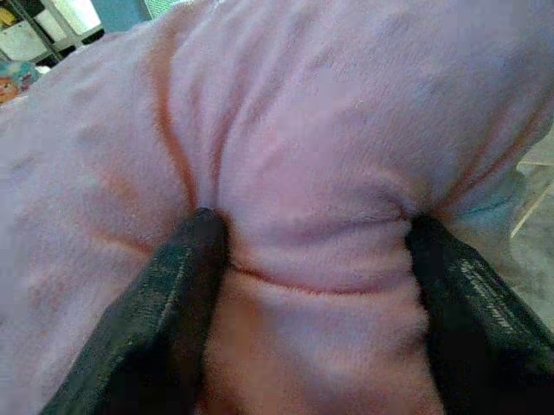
spatial distance pixel (249,152) to pixel (359,64) (inches) ... 1.4
pixel (249,152) depth estimate (inches) ... 3.6
sensor-to-pixel (369,255) distance (inches) ... 3.0
camera-to-pixel (331,398) distance (inches) ... 2.8
pixel (46,204) camera depth (inches) ... 3.6
measured depth of pixel (359,64) (inches) ... 3.2
pixel (477,98) depth from viewpoint (inches) ... 3.1
3D distance between pixel (477,98) and pixel (46,204) (inches) ... 4.3
